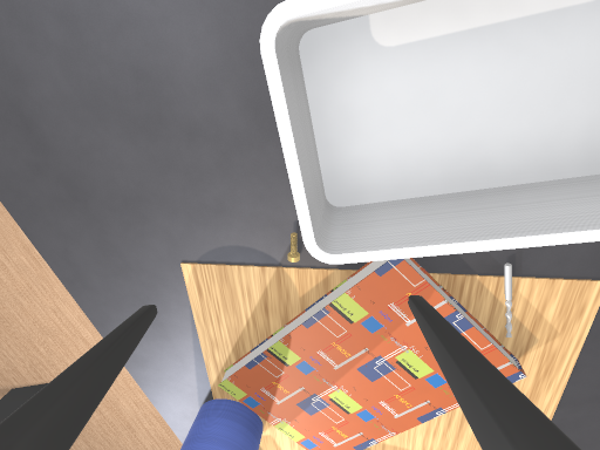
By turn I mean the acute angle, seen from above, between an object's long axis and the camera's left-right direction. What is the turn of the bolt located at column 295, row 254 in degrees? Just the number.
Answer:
89
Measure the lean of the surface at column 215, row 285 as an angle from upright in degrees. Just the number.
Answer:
90
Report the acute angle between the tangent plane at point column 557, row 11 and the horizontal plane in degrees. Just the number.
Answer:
0
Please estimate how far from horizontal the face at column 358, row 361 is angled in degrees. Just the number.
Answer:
0
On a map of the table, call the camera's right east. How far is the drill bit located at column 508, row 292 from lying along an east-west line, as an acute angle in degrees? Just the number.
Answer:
75
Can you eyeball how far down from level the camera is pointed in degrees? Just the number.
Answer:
62
